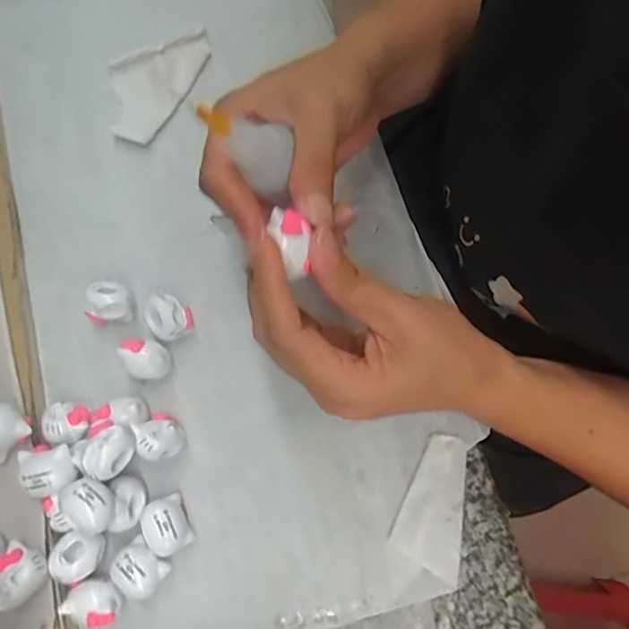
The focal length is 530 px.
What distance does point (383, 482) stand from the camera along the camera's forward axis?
0.896 feet

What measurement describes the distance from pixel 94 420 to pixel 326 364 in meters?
0.13

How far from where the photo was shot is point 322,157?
21.5 cm

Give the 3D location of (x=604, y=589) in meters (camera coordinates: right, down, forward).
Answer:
(0.534, 0.506, 0.974)

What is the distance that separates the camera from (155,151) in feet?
1.03

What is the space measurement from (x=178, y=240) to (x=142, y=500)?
0.14m

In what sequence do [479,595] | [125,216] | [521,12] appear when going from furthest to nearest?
[125,216] > [479,595] > [521,12]

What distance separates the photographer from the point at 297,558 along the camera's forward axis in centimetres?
26.5

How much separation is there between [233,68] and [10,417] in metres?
0.24

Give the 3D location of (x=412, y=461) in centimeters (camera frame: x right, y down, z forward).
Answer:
(5.1, 7.7, 27.5)

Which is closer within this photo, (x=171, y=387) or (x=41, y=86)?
(x=171, y=387)

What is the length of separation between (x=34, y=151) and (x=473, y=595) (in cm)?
34.2

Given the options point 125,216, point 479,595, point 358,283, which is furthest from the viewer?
point 125,216

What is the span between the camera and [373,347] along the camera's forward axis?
210 millimetres

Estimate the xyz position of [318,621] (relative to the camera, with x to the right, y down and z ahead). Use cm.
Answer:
(0.2, 14.9, 25.6)

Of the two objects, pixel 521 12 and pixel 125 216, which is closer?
pixel 521 12

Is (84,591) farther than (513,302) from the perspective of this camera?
No

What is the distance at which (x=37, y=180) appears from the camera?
302 mm

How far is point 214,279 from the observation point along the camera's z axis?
295 mm

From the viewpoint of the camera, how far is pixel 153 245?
29.8cm

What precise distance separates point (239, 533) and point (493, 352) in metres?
0.15

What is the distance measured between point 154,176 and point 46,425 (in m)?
0.15

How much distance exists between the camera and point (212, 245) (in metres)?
0.30
